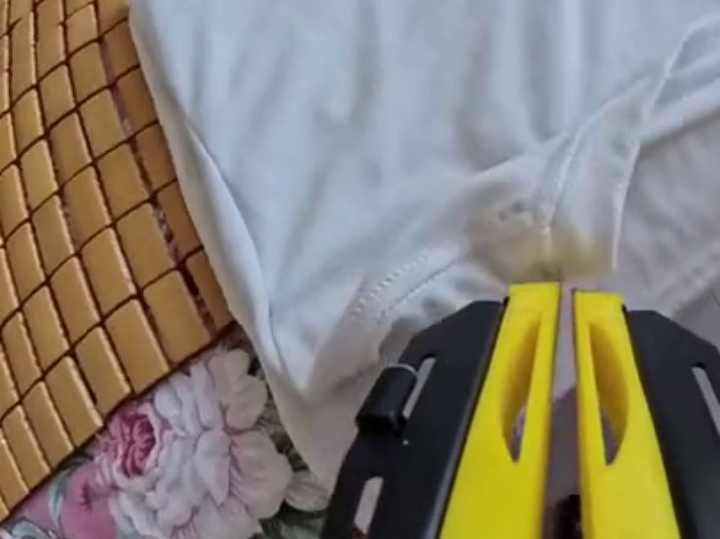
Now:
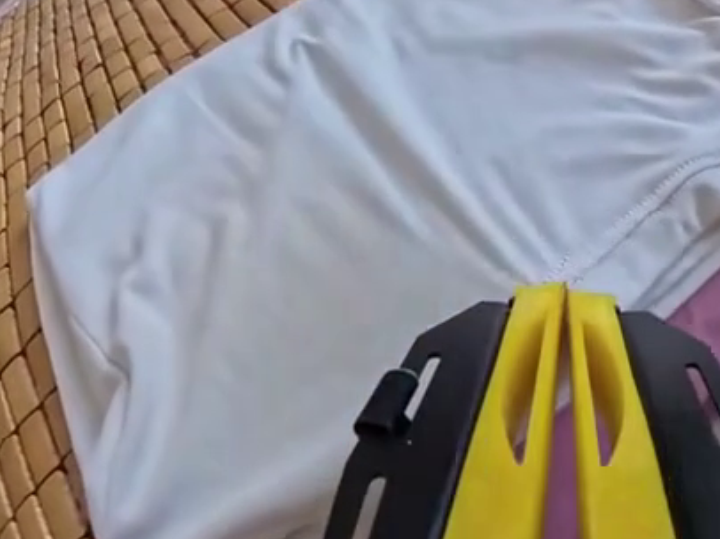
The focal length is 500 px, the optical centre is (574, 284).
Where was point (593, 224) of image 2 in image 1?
[709, 84]
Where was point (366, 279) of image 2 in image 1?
[525, 73]
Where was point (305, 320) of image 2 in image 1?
[467, 93]
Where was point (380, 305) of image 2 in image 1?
[537, 97]
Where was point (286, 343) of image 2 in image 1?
[447, 109]
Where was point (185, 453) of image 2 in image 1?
[329, 190]
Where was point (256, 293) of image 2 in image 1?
[418, 61]
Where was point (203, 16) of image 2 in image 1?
out of view
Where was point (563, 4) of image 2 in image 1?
out of view
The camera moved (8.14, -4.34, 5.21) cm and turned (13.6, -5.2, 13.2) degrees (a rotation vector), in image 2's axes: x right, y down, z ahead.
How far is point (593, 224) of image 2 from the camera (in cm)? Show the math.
Same point in image 1: (709, 84)
Lens distortion: too large to triangulate
Depth ≈ 26.4 cm
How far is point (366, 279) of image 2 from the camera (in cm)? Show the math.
Same point in image 1: (525, 73)
Lens distortion: too large to triangulate
Depth ≈ 23.3 cm
